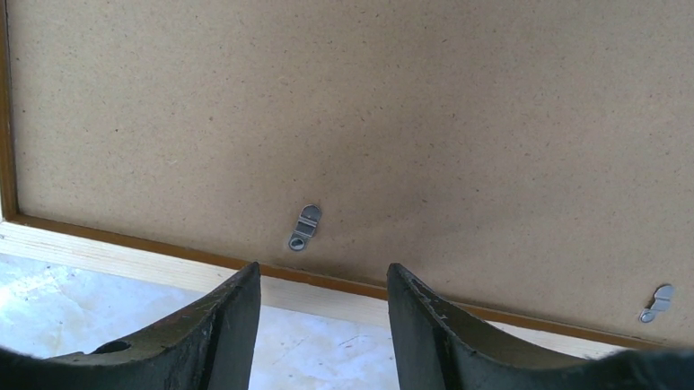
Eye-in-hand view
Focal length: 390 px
Query: my fingertips and the metal clip at (309,219): how far apart (inches)? Roughly is fine. Return JSON.
Result: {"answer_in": 1}
